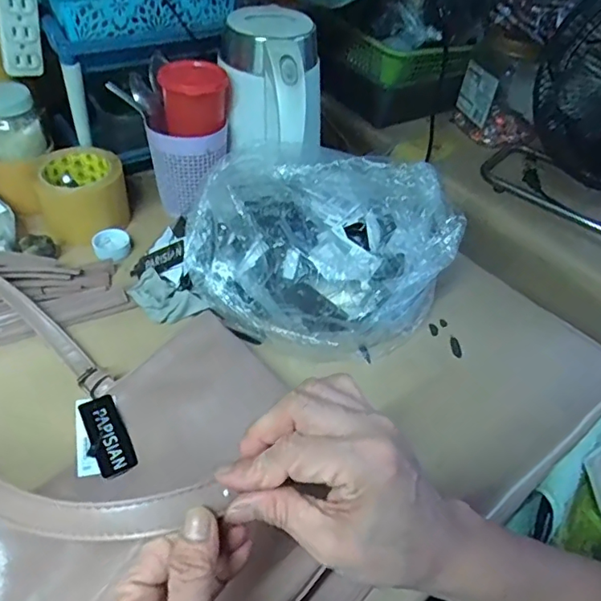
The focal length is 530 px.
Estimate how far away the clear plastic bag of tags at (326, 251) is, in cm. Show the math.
Edges: (185, 232), (465, 232)
Physical size ~ 29.2 cm
Size in pixels = 465 - 185 = 280 px
Depth = focal length * physical size / size in pixels = 530 * 29.2 / 280 = 55.3 cm
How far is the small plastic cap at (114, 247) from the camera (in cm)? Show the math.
Edges: (91, 244), (132, 244)
Physical size ~ 4.8 cm
Size in pixels = 132 - 91 = 41 px
Depth = focal length * physical size / size in pixels = 530 * 4.8 / 41 = 62.0 cm
